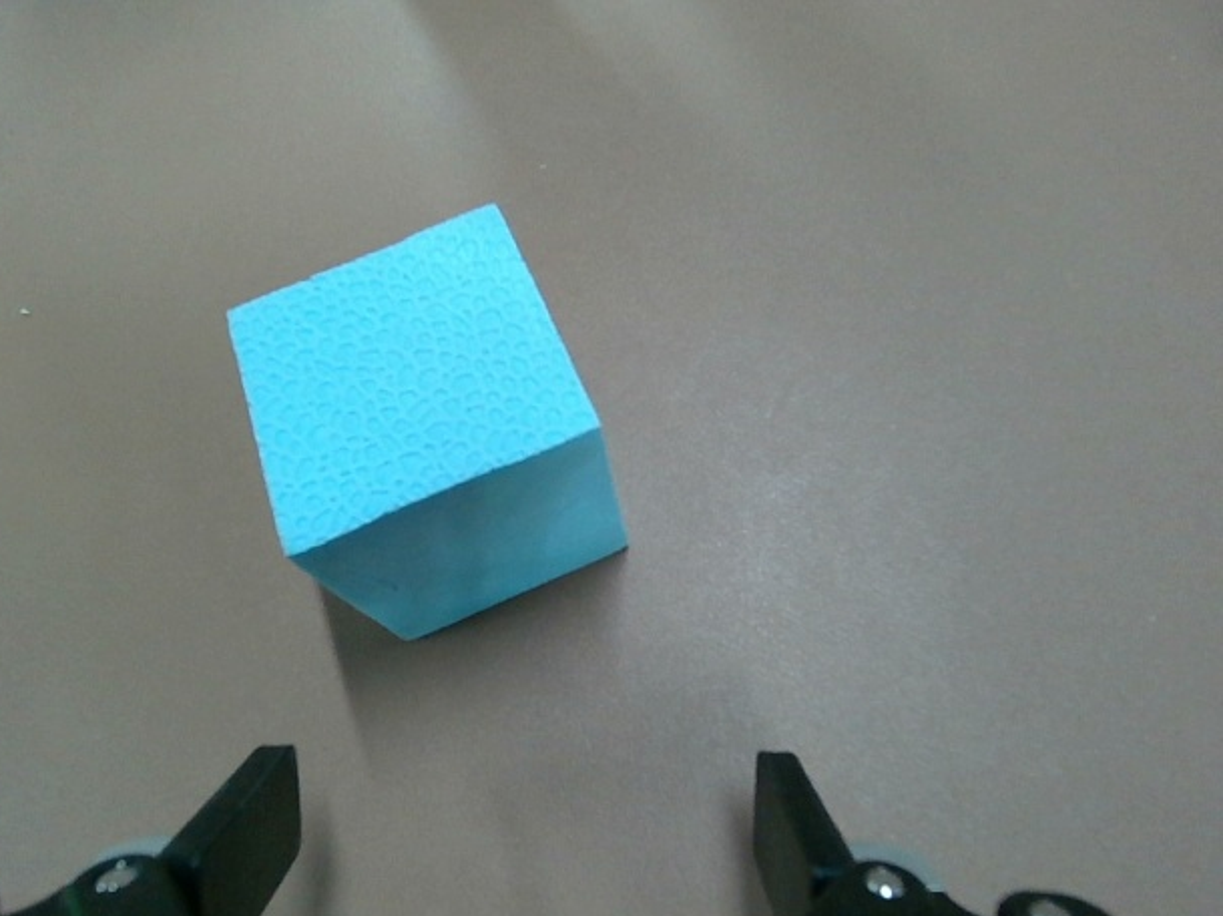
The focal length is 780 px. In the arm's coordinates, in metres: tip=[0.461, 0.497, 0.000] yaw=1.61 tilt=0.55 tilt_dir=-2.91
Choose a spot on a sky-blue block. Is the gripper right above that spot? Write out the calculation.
Sky-blue block: pixel (426, 420)
Where the gripper would land: (544, 772)
Gap right in the picture: about -0.013 m
Gap up in the picture: about 0.058 m
Picture right, in the arm's axes = (cos(yaw), sin(yaw)) = (cos(1.61), sin(1.61)) = (-0.039, 0.999)
Picture up, in the arm's axes = (-sin(yaw), cos(yaw)) = (-0.999, -0.039)
Move = gap right * picture right + gap up * picture up = -0.013 * (-0.039, 0.999) + 0.058 * (-0.999, -0.039) = (-0.057, -0.015) m
New position = tip + move = (0.461, 0.497) + (-0.057, -0.015) = (0.404, 0.482) m
Length of the move = sqrt((-0.057)^2 + (-0.015)^2) = 0.059 m
Lined up (within 0.02 m)? 0.059 >= 0.02, so no
